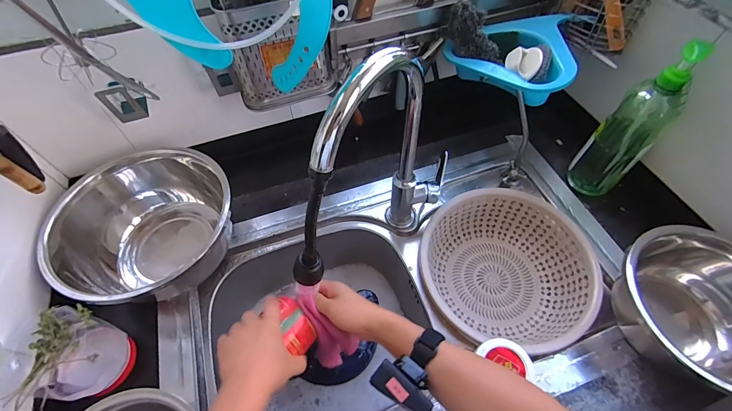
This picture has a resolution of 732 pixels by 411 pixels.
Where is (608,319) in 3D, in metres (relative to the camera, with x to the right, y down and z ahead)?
(0.407, 0.192, 0.576)

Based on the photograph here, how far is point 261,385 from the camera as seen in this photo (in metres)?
0.366

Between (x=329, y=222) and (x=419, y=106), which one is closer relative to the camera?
(x=419, y=106)

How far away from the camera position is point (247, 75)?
53.5 cm

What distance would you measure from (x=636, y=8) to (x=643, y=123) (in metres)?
0.217

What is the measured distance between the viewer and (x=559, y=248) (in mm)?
687

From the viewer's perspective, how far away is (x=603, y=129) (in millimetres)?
636

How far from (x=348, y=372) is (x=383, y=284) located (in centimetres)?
21.8

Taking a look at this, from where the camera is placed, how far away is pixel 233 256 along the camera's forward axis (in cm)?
64.3

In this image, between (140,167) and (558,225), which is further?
(558,225)

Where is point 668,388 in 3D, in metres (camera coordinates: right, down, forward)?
(0.463, 0.280, 0.525)

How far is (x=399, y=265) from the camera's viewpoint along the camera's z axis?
66.2 cm

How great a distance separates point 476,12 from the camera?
59.6cm

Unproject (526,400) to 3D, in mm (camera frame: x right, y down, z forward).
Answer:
(159, 193, 340)

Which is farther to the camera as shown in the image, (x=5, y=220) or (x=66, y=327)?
(x=5, y=220)

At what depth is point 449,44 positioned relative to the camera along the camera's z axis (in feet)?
2.150

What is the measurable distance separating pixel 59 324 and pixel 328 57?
533 mm

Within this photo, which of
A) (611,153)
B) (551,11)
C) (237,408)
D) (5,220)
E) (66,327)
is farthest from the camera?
(551,11)

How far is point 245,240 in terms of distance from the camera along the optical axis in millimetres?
648

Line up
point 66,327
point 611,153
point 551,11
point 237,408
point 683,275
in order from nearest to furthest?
point 237,408, point 66,327, point 683,275, point 611,153, point 551,11

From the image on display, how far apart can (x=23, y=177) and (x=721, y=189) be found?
1.163 metres

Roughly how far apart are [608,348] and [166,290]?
72.7cm

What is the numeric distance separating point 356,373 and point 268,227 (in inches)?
12.33
